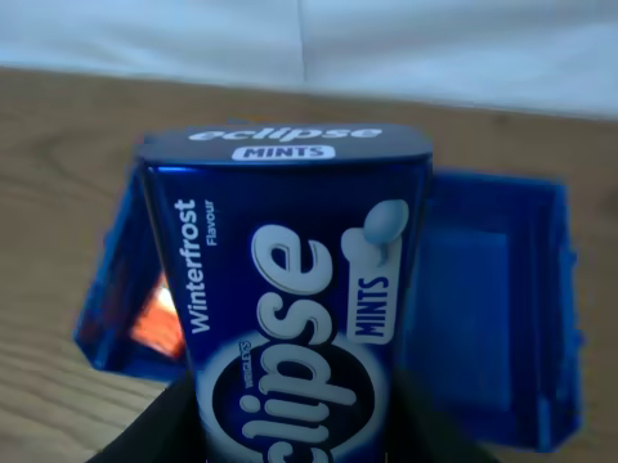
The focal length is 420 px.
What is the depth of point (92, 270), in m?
0.361
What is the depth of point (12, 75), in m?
0.451
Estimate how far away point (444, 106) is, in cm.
40.7
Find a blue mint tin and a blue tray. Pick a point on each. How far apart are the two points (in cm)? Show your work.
Blue mint tin: at (282, 269), depth ≈ 5.8 cm
Blue tray: at (502, 296), depth ≈ 32.9 cm
Difference in the image plane ≈ 16.2 cm
Depth difference = 32.9 − 5.8 = 27.1 cm
Distance = √(difference in the image plane² + depth difference²) = √(16.2² + 27.1²) = 31.6 cm
